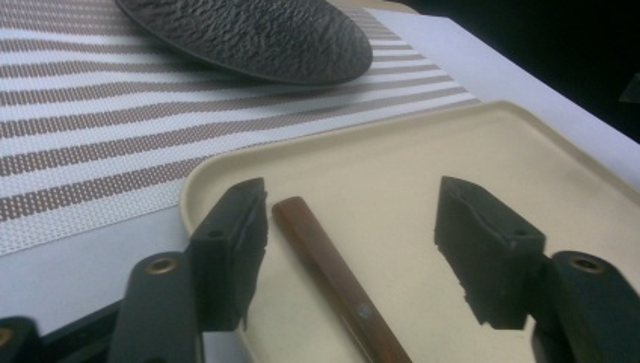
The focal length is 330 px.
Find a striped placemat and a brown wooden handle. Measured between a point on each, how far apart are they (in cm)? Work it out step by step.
Striped placemat: at (121, 112), depth ≈ 17.6 cm
Brown wooden handle: at (307, 238), depth ≈ 14.7 cm
Difference in the image plane ≈ 11.9 cm
Depth difference = 17.6 − 14.7 = 2.9 cm
Straight-line distance = √(difference in the image plane² + depth difference²) = √(11.9² + 2.9²) = 12.2 cm
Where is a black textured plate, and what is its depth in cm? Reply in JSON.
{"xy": [283, 41], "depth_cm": 28.2}
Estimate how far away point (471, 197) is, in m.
0.086
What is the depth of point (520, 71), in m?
0.519
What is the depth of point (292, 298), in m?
0.136
